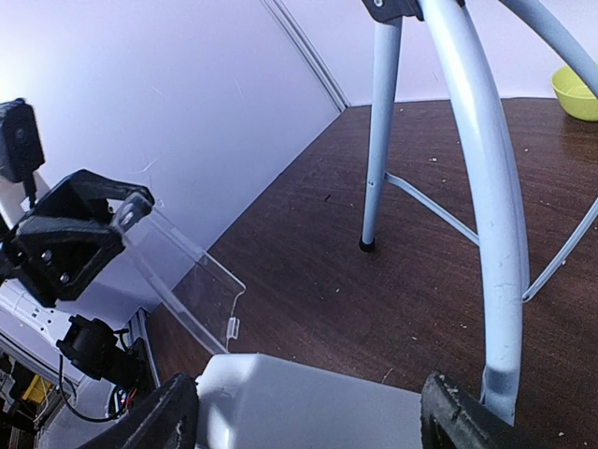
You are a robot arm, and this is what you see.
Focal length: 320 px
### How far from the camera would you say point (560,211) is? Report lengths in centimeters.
25.4 centimeters

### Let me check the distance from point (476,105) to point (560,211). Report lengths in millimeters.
280 millimeters

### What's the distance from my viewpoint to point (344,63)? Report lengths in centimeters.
68.6 centimeters

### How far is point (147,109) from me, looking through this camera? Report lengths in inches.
22.6 inches

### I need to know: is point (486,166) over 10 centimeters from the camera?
no

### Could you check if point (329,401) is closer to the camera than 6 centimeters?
no

